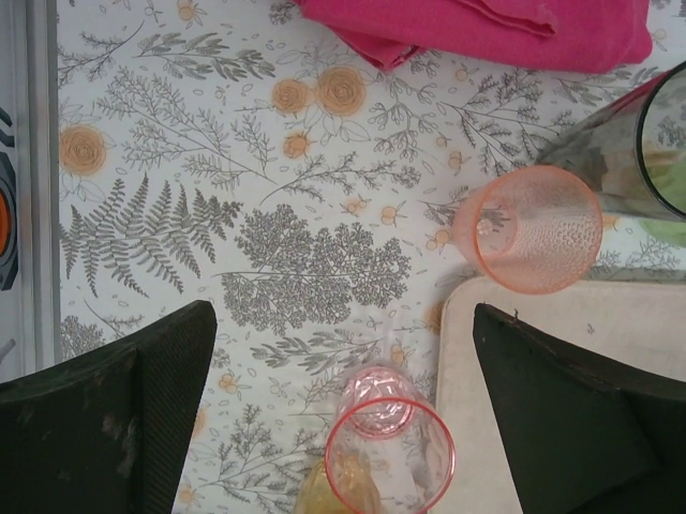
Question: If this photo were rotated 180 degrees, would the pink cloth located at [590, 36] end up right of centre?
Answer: no

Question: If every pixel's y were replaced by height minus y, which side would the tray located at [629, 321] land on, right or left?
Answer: right

